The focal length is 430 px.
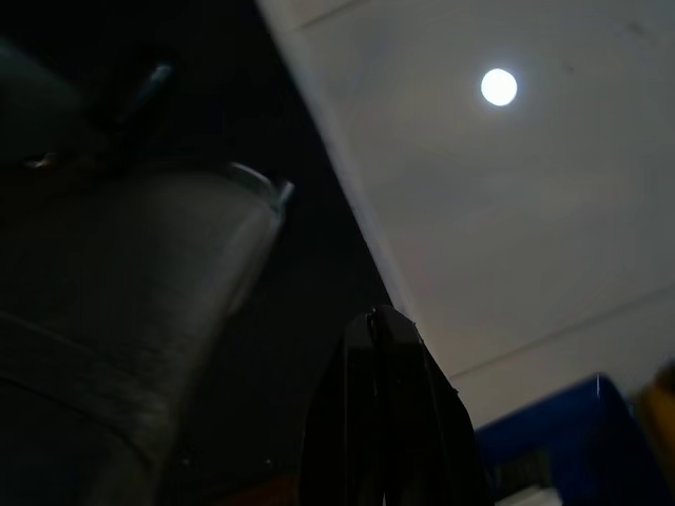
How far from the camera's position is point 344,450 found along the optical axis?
7.1 cm

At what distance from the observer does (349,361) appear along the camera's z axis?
8.5 centimetres
